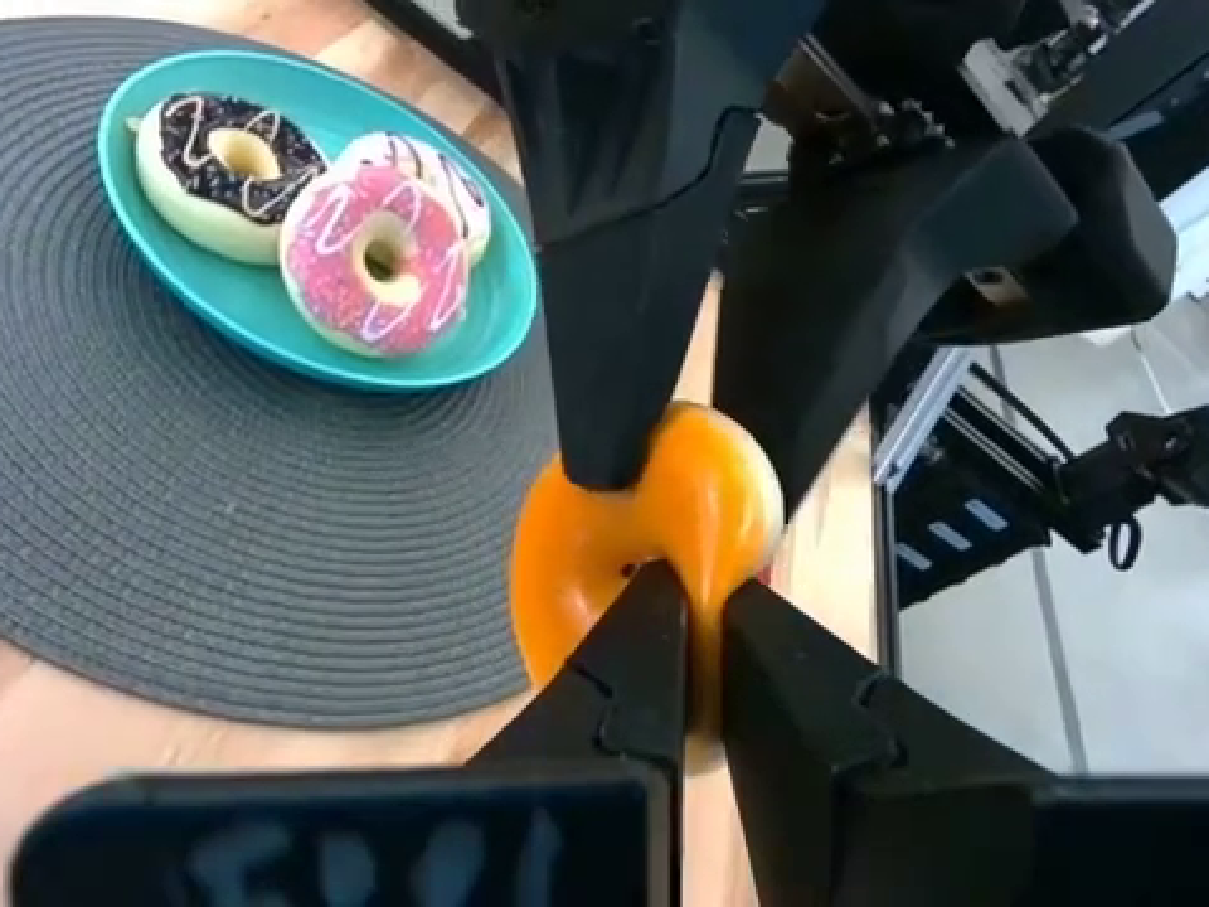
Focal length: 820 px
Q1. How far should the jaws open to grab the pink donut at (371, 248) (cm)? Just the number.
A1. 8.3

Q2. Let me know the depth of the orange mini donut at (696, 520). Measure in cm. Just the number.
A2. 11.1

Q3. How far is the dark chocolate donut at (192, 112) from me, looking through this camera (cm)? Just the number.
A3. 35.2

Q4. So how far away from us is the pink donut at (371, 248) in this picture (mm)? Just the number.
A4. 366

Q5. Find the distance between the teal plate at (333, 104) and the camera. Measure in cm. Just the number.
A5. 45.2

